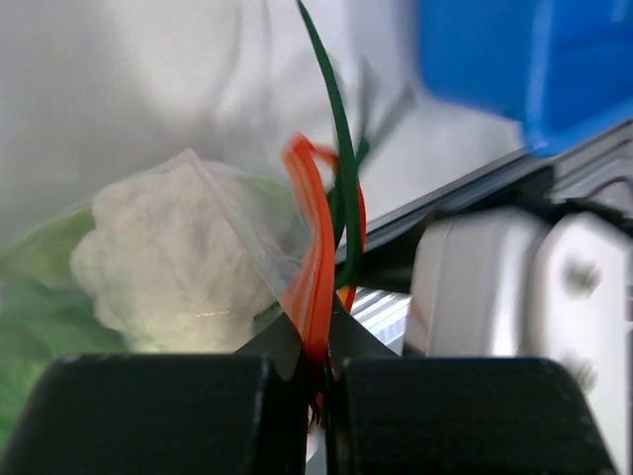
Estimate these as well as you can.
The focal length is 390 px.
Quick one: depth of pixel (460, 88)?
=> Depth: 29.4 centimeters.
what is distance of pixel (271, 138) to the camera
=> I'd estimate 28.6 centimeters.
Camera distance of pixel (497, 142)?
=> Approximately 42.8 centimeters.
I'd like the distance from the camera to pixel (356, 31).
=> 29.4 centimeters or so.
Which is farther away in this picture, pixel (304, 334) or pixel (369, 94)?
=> Pixel (369, 94) is deeper.
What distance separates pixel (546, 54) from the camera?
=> About 22.3 centimeters from the camera.
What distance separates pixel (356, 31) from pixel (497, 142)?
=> Looks like 22.3 centimeters.
